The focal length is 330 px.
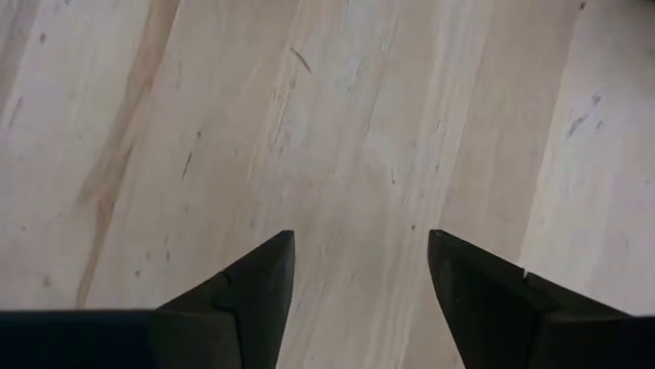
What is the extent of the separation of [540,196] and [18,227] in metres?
0.232

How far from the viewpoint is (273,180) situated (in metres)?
0.145

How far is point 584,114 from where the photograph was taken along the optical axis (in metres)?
0.176

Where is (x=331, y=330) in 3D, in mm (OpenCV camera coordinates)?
(1, 64, 149)

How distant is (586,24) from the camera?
17.6cm

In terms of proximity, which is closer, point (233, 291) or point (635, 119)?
point (233, 291)

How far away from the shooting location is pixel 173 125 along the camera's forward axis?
0.138m

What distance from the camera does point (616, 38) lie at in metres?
0.180

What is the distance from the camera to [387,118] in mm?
155

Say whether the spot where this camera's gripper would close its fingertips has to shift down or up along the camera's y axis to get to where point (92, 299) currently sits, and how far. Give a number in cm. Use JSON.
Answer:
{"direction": "down", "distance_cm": 2.6}

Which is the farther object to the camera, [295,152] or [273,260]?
[295,152]

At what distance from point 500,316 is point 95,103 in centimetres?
15.6

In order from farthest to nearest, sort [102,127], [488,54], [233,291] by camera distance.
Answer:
1. [488,54]
2. [102,127]
3. [233,291]

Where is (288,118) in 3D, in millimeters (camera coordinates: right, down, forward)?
(-18, -30, 147)

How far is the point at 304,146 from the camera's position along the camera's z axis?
14.8cm

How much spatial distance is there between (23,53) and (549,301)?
187 mm

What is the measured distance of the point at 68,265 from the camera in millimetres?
130

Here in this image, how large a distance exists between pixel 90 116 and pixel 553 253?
224 millimetres

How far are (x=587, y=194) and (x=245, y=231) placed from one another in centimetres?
17.7

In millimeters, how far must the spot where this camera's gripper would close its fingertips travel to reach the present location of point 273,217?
50

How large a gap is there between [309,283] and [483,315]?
8.6cm

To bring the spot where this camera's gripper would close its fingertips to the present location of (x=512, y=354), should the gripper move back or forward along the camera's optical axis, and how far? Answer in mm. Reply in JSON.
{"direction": "back", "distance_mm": 43}

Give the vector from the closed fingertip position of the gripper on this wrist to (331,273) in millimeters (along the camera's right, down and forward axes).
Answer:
(-10, 20, 40)

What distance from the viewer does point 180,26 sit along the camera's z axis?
0.139m

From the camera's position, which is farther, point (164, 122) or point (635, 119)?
point (635, 119)

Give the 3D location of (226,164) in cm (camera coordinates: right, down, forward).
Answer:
(-4.4, -0.9, 14.2)

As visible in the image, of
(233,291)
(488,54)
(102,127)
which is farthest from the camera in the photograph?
(488,54)
